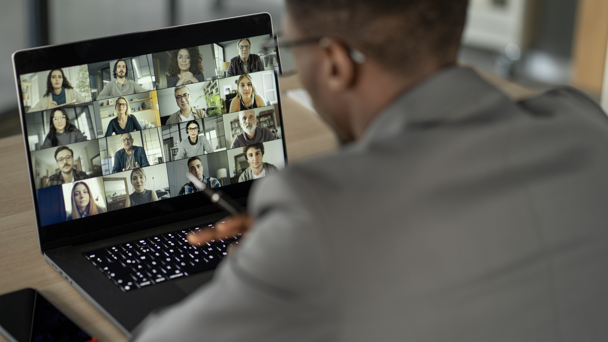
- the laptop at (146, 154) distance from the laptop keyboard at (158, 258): 139 millimetres
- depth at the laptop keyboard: 1064 millimetres
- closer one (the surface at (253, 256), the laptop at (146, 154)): The surface at (253, 256)
